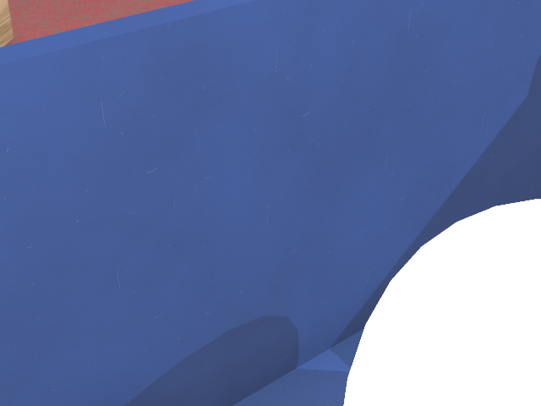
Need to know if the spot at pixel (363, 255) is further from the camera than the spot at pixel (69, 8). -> no
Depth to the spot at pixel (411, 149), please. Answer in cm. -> 38.5
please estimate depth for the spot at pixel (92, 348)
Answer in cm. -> 31.0
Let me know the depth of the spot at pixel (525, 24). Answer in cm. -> 39.4
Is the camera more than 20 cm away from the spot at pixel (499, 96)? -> yes
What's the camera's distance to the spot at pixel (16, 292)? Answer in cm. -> 27.0
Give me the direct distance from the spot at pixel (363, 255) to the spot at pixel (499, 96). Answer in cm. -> 11.2
